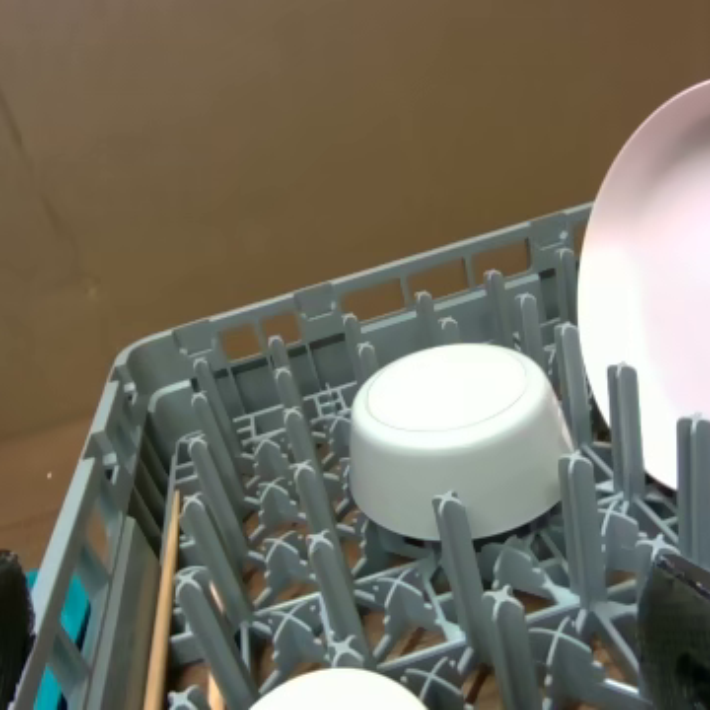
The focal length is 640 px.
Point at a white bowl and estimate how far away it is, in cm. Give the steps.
Position in the image: (458, 421)
Edges: (352, 442), (570, 442)
Size in pixels = 570 - 352 = 218 px
Actual size ≈ 10.1 cm
Depth = focal length × actual size / size in pixels = 640 × 10.1 / 218 = 29.7 cm
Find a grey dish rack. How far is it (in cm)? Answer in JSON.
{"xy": [221, 430], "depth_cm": 46.1}
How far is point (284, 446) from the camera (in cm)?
45.0
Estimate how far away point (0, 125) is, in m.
0.517
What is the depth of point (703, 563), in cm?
27.3
